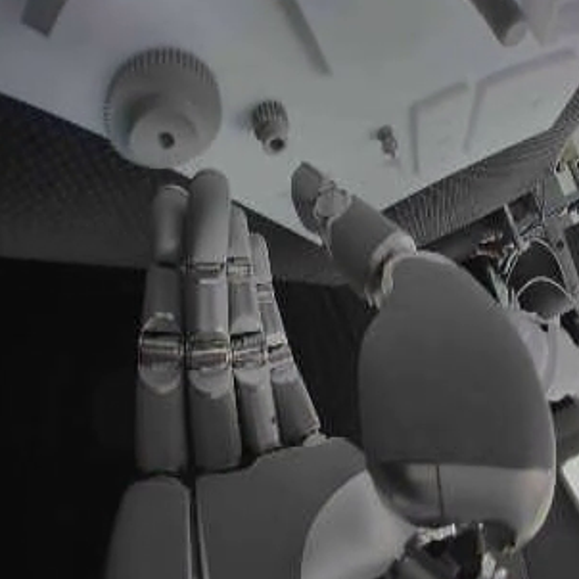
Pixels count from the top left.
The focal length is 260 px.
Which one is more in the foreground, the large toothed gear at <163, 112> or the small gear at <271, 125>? the large toothed gear
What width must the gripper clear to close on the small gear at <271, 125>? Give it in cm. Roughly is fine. around 2 centimetres
